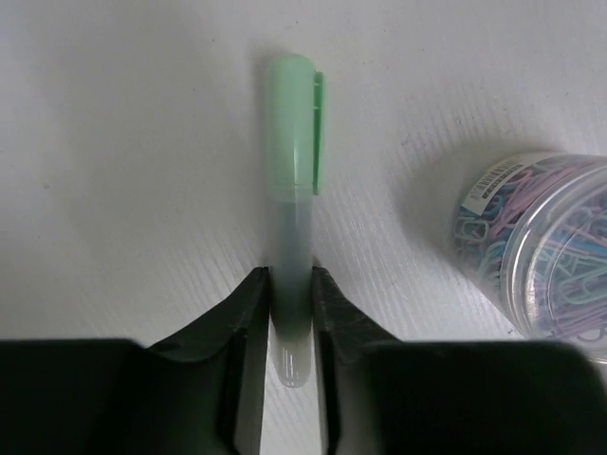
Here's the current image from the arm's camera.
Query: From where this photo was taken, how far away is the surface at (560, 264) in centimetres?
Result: The depth is 10.2 cm.
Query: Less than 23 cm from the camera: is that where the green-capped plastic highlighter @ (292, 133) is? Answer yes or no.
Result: yes
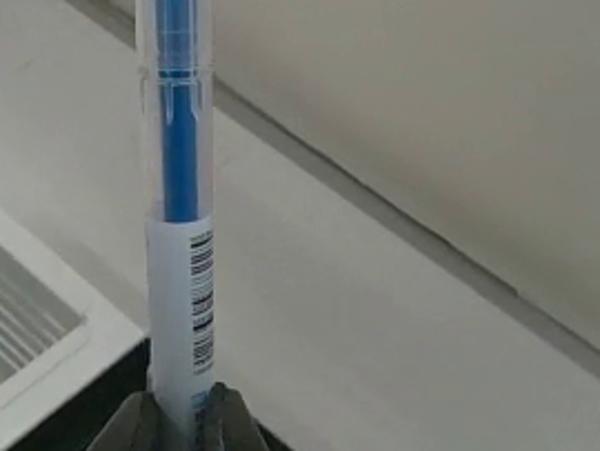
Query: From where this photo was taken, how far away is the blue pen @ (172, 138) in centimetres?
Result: The depth is 11.9 cm.
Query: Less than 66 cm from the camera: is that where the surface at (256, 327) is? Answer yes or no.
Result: yes
